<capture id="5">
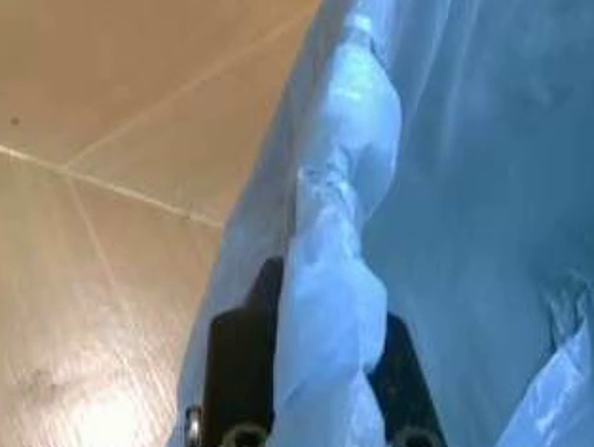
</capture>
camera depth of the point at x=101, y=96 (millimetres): 522
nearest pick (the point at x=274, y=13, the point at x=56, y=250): point at x=56, y=250
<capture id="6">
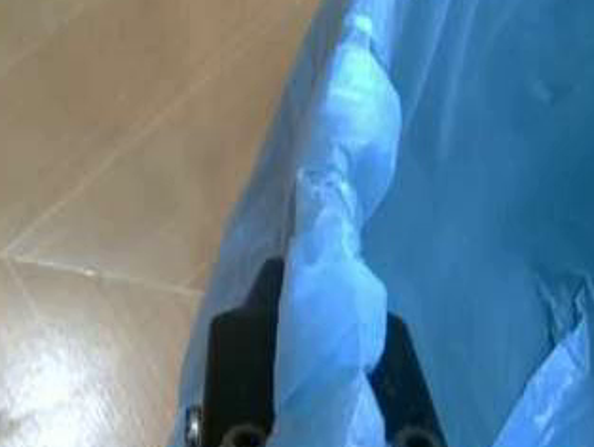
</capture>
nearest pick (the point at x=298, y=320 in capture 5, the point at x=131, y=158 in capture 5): point at x=298, y=320 in capture 5
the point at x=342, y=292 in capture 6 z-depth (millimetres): 102
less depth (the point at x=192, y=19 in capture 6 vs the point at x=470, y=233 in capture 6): point at x=470, y=233 in capture 6
